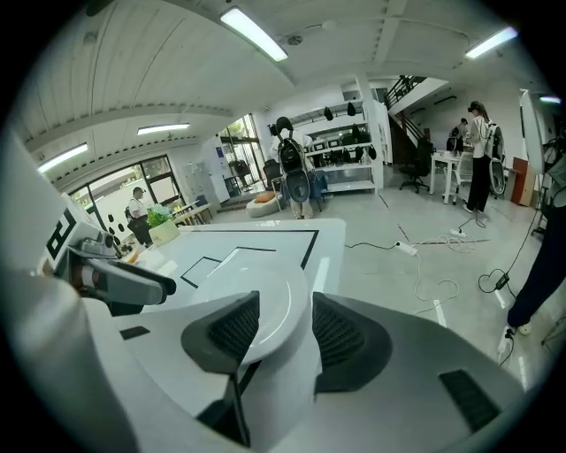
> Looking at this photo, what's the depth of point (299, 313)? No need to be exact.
0.11 m
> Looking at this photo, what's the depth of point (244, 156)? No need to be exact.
5.19 m
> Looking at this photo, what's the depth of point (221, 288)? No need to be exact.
0.16 m
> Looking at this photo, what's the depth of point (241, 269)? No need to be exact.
0.20 m
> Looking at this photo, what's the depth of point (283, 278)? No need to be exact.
0.16 m
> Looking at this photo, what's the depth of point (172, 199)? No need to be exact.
3.53 m
